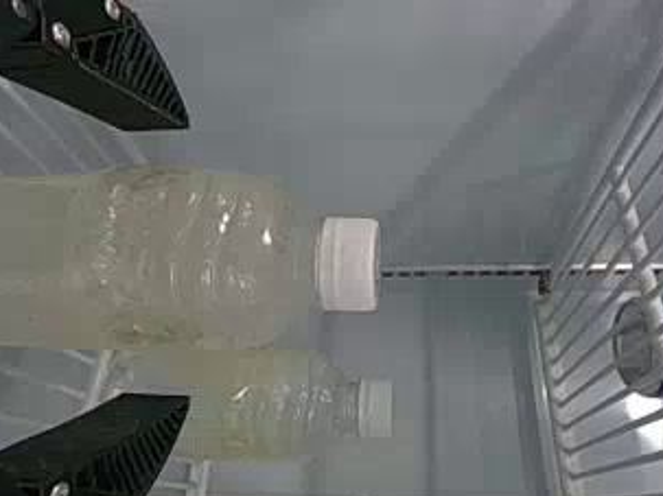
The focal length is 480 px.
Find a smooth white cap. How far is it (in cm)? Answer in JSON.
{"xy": [346, 256], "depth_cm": 14.3}
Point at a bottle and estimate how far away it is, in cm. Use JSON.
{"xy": [138, 256], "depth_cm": 13.3}
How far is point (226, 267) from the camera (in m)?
0.135
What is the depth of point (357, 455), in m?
0.391
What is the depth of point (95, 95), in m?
0.143
